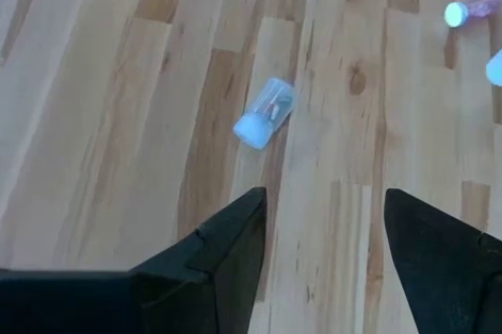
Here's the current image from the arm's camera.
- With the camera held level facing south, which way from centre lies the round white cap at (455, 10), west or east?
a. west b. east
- a.
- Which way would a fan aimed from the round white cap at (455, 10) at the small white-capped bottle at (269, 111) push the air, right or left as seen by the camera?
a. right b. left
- b.
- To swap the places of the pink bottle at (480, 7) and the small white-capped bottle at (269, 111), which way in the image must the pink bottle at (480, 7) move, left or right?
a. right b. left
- b.
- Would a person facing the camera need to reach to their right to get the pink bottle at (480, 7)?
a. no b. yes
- a.
